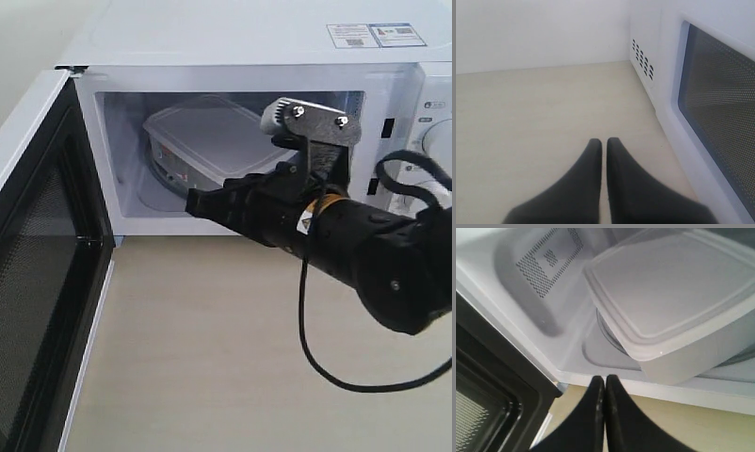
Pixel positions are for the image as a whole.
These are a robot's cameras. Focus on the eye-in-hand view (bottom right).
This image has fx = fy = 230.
- Please compute the straight-line distance between the spot at pixel 509,417 and the spot at pixel 612,387. (Unit: millimeters)
- ~194 millimetres.
- Which one is deeper in the image, the spot at pixel 542,420 or the spot at pixel 482,369?
- The spot at pixel 542,420.
- How far does the camera sit from the spot at pixel 578,381, in millimeters?
- ~273 millimetres.
- Which of the spot at pixel 612,387 and the spot at pixel 546,374 is at the greater distance from the camera?
- The spot at pixel 546,374.
- Range to the spot at pixel 509,417, in millimeters?
- ~248 millimetres.
- What is the distance between the camera and the spot at pixel 509,417, in millimeters?
- ~248 millimetres.
